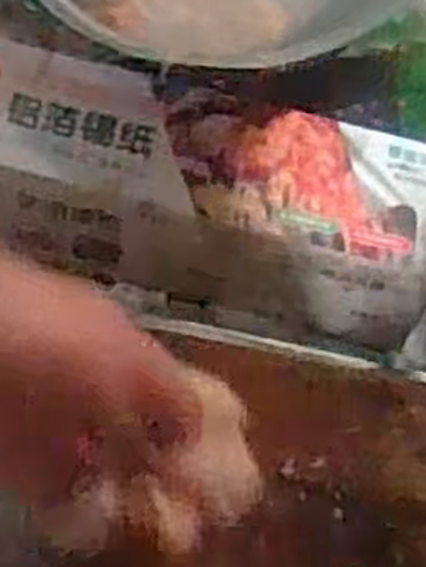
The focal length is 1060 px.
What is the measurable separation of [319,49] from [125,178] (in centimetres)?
12.9

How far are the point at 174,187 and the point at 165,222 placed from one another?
2.0 centimetres

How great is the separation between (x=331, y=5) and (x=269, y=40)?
38 mm

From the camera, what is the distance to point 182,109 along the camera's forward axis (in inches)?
22.87

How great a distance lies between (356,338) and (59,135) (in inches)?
8.10

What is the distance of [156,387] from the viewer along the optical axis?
40.9 centimetres

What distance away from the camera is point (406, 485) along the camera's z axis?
0.553 meters

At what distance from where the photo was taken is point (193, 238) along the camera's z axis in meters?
0.573

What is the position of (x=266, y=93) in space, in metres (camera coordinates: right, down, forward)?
(0.029, -0.104, 0.584)

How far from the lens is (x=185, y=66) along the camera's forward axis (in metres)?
0.586

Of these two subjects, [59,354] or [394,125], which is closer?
[59,354]

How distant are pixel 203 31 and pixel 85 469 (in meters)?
0.276

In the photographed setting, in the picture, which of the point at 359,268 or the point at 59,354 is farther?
the point at 359,268

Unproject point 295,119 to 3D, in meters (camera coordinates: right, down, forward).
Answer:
(0.045, -0.090, 0.584)

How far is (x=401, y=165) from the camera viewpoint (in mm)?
589

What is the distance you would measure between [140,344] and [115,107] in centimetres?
20.8

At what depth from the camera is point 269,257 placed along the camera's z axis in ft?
1.892

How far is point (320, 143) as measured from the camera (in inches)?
22.89

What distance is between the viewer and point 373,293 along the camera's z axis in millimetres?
586

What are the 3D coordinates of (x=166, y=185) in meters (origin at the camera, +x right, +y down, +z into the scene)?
(-0.025, -0.052, 0.567)
